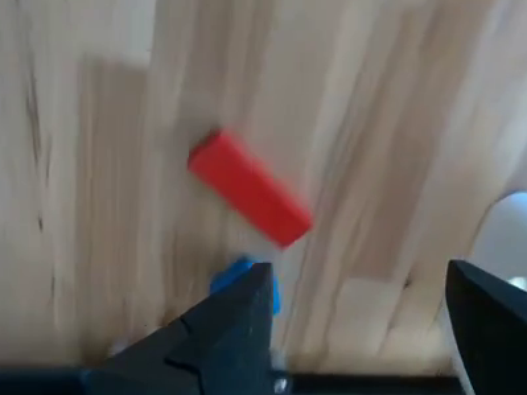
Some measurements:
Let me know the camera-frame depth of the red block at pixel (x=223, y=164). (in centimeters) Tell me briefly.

Estimated at 22.7 centimeters.

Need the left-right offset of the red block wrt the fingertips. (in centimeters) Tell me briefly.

For the red block: 6.3 centimeters left.

